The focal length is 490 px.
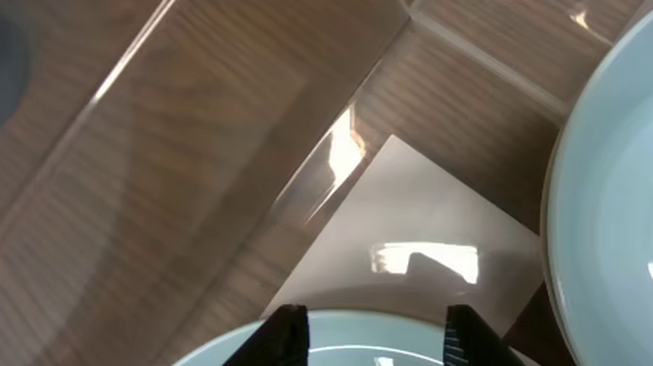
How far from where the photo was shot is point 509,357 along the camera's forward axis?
0.07 metres

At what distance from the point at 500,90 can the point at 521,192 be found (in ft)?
0.12

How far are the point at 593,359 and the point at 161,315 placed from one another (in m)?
0.16

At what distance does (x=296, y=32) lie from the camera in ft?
0.67

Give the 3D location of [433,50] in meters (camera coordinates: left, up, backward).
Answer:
(-0.041, 0.051, -0.183)

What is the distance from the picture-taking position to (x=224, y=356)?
16.3 cm

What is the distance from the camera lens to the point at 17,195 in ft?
0.78

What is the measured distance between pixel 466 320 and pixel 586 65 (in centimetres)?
12.4

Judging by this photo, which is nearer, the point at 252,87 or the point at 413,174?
the point at 413,174

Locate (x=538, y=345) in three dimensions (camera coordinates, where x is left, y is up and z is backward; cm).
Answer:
(-7.0, -5.4, -15.8)

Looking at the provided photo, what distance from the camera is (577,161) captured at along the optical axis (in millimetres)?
107

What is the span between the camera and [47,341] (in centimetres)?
22.2

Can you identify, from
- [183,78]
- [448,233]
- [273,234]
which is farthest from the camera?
[183,78]

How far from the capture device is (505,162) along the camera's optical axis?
169 millimetres

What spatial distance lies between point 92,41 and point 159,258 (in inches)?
4.38

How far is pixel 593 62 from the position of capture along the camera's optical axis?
16.3 cm

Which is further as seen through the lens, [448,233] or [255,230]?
[255,230]
